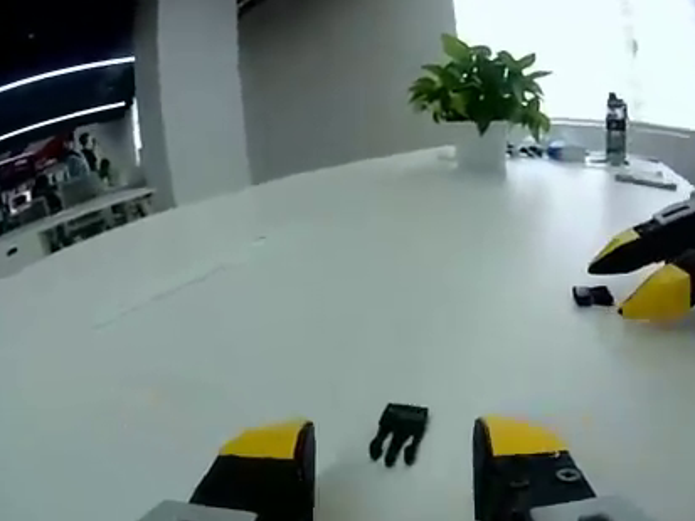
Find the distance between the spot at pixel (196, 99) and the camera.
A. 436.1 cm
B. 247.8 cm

B.

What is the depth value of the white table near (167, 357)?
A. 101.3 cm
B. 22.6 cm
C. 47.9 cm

B.

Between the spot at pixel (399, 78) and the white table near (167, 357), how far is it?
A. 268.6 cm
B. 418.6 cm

A.

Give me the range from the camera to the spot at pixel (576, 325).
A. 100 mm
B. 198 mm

B.

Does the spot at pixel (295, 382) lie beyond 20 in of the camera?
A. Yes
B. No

B.

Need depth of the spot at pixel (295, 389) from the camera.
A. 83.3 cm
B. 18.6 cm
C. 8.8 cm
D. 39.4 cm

B.

